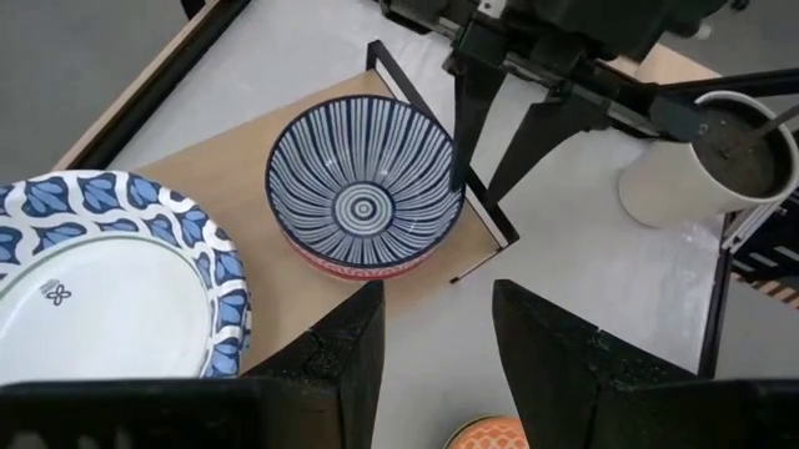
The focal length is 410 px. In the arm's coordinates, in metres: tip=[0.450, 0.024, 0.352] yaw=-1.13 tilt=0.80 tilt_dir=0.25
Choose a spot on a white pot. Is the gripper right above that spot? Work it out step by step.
White pot: at (681, 164)
Spot straight below the gripper: (351, 383)
Offset right in the image ≈ 0.336 m
Offset up in the image ≈ 0.220 m
Image right, in the arm's axes = (cos(yaw), sin(yaw)) = (cos(-1.13), sin(-1.13)) = (0.427, -0.904)
Image up, in the arm's axes = (-sin(yaw), cos(yaw)) = (0.904, 0.427)
Move = offset right × image right + offset up × image up = 0.336 × (0.427, -0.904) + 0.220 × (0.904, 0.427) = (0.342, -0.210) m
Goal = tip + move = (0.450, 0.024) + (0.342, -0.210) = (0.792, -0.186) m
Distance to move = √(0.342² + (-0.210)²) = 0.401 m
Lined up (within 0.02 m)? 0.401 ≥ 0.02, so no
